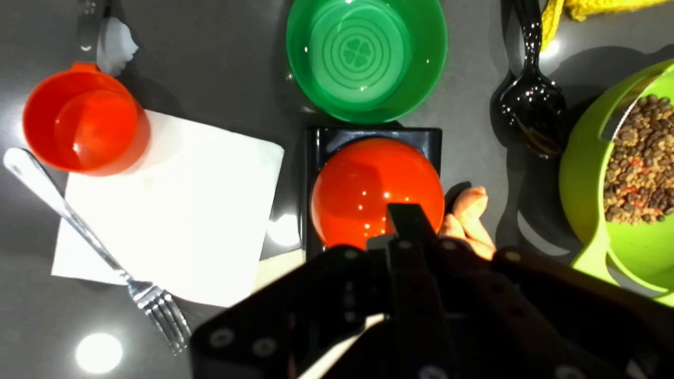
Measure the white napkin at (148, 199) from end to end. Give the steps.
Physical size ~ 16.3 cm
Edge pixels: (68, 180), (265, 229)
Apparent size = sqrt((265 - 68)**2 + (229 - 180)**2) = 203 px
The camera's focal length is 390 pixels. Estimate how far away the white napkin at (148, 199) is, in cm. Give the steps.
Depth = focal length * physical size / apparent size = 390 * 16.3 / 203 = 31.3 cm
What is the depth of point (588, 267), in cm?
28.9
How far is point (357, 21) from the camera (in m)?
0.319
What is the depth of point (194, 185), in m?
0.326
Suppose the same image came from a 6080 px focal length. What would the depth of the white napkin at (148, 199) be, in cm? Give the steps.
Depth = focal length * physical size / apparent size = 6080 * 16.3 / 203 = 488.2 cm
